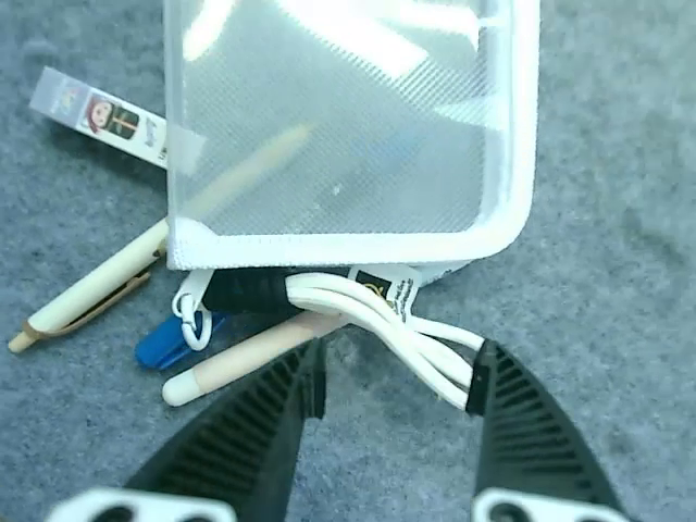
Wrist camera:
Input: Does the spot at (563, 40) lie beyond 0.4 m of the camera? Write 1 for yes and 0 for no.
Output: 0
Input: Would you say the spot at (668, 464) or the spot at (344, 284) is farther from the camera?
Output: spot at (668, 464)
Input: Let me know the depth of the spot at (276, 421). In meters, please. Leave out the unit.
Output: 0.097
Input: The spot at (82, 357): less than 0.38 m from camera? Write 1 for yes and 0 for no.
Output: 1
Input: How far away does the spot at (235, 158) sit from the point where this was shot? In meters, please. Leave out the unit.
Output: 0.153
